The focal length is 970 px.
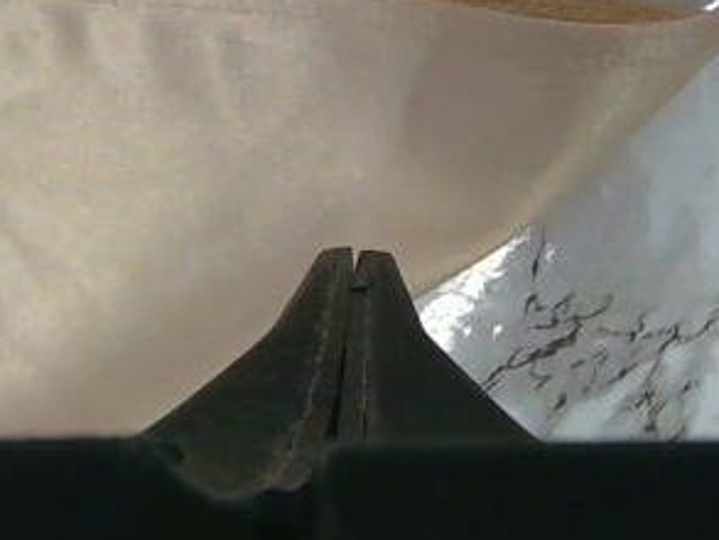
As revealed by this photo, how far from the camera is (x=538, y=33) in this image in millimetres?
163

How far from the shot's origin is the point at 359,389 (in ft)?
0.309

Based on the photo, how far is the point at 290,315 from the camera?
4.65 inches

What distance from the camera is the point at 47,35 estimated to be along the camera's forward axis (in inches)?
6.80

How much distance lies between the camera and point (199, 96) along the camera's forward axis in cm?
17.7

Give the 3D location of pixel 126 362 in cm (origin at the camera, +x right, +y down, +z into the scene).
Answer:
(-4.9, 1.9, 20.7)

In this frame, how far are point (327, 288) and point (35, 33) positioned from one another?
84 millimetres

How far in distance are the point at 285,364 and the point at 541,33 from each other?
89mm

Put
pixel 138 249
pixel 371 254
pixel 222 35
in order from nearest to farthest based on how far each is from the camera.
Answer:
pixel 371 254 → pixel 222 35 → pixel 138 249

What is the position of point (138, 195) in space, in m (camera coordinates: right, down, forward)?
(-0.042, -0.015, 0.187)

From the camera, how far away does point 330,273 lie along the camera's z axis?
134 millimetres

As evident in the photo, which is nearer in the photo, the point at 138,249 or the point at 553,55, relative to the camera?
the point at 553,55

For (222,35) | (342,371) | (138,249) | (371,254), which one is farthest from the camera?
(138,249)

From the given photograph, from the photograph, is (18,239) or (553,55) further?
(18,239)

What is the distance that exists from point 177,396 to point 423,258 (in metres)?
0.063

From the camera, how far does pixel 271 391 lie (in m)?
0.094

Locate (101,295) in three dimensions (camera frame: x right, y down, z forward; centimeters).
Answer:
(-5.2, 0.5, 19.9)

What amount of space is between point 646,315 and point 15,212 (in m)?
0.126

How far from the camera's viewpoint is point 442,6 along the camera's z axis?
164mm

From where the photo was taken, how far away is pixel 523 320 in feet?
0.638

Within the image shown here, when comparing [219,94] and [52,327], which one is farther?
[52,327]

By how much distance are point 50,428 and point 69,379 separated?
0.015 m
